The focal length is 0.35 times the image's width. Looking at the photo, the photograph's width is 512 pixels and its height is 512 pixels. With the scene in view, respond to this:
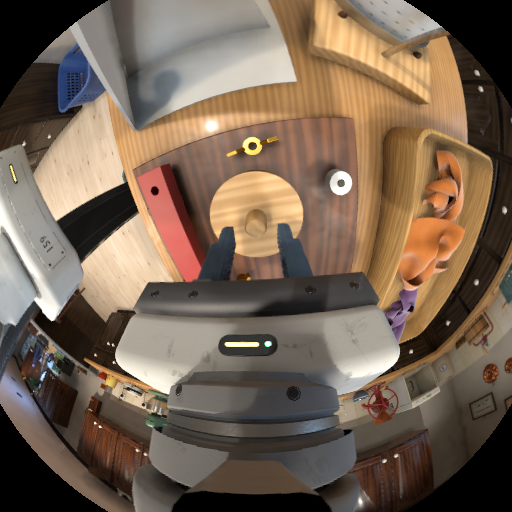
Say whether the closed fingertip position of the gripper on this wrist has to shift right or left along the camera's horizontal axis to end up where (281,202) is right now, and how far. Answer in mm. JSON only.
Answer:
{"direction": "right", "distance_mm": 26}

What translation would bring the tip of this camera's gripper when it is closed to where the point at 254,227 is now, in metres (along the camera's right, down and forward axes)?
(-0.001, -0.007, 0.005)

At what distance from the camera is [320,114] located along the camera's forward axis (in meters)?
0.140

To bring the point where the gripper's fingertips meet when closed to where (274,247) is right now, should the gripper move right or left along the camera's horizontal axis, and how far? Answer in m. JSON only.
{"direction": "right", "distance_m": 0.022}

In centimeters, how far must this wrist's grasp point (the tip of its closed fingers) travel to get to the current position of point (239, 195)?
4.6

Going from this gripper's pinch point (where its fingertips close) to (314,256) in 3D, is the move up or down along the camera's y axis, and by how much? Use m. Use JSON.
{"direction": "down", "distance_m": 0.021}

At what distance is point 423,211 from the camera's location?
0.185 meters

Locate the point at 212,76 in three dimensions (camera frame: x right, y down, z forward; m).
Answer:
(-0.046, -0.188, 0.114)

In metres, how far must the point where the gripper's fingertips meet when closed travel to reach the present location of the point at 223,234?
0.033

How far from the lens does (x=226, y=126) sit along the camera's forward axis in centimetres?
15.3

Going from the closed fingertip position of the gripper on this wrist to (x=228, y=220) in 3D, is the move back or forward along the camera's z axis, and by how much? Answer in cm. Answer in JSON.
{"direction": "forward", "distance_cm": 2.8}

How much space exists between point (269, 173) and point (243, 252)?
0.097 metres

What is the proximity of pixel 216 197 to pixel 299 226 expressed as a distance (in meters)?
0.095

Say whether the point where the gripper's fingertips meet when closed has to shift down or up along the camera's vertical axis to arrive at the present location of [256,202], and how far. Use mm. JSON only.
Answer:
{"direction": "up", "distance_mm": 35}

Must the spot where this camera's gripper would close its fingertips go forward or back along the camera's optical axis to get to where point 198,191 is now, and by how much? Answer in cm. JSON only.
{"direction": "forward", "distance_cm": 2.4}

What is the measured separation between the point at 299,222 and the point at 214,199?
0.311ft

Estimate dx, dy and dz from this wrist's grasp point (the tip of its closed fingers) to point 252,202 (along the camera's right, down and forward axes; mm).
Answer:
(-4, -35, 15)

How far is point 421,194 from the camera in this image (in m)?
0.171

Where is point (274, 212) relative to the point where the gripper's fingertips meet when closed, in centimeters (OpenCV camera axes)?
(2.0, -2.6, 2.1)

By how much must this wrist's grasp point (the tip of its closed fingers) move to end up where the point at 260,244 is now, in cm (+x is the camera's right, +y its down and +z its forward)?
(0.5, 0.7, 4.4)
